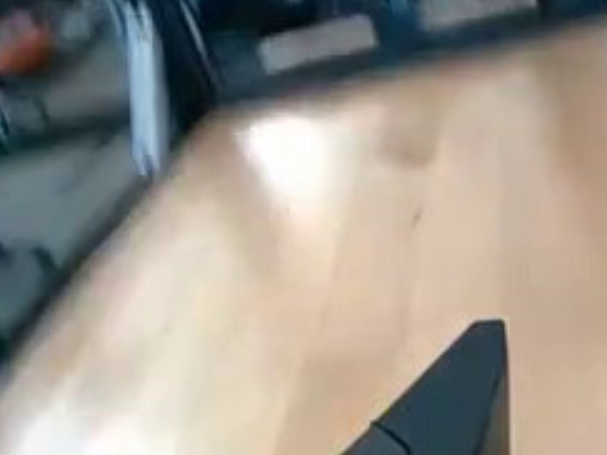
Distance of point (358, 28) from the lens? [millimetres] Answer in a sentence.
The depth of point (358, 28) is 800 mm.
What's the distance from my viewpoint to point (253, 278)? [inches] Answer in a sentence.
Point (253, 278) sits 19.0 in from the camera.
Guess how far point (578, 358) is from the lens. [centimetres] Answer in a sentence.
The camera is separated from point (578, 358) by 32.0 cm.
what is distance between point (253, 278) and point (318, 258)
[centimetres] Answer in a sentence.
The actual distance between point (253, 278) and point (318, 258) is close to 3.9 cm.
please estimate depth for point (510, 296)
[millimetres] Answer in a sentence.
Point (510, 296) has a depth from the camera of 374 mm.
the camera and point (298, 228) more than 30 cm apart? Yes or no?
yes
